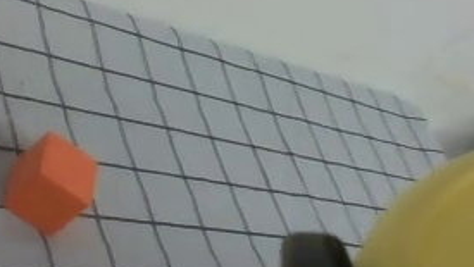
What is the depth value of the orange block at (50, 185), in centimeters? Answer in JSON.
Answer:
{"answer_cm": 56.3}
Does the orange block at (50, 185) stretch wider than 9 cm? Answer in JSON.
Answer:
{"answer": false}
